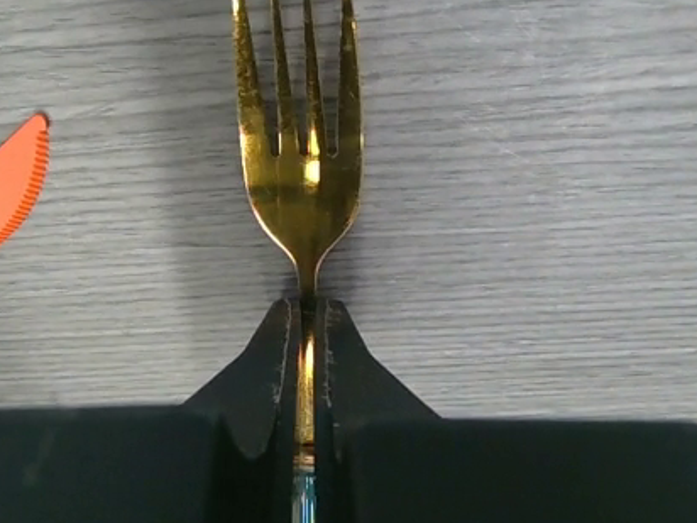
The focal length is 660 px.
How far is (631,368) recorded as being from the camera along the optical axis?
161mm

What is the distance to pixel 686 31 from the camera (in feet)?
0.398

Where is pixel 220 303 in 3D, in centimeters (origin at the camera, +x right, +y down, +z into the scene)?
(-2.9, 1.0, 15.0)

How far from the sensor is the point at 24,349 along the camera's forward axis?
0.156 metres

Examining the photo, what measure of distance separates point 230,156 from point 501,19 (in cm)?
5.8

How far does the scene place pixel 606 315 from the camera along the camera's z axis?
0.503ft

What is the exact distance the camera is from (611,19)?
0.120 m

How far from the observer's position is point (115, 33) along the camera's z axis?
0.391 feet

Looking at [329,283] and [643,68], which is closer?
[643,68]

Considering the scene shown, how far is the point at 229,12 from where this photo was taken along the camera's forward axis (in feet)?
0.386

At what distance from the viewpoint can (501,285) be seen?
14.9cm

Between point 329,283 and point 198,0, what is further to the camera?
point 329,283

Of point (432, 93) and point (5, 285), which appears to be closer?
point (432, 93)

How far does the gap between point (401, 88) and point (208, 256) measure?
0.179 ft

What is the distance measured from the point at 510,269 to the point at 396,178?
0.034 metres

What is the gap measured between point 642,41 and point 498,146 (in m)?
0.032

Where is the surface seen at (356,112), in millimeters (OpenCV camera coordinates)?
(1, -28, 124)

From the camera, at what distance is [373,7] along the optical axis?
118 mm

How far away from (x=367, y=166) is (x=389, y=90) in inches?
0.64

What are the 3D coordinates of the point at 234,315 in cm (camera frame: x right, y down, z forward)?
(-2.6, 1.2, 15.2)

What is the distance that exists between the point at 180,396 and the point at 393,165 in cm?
7.9
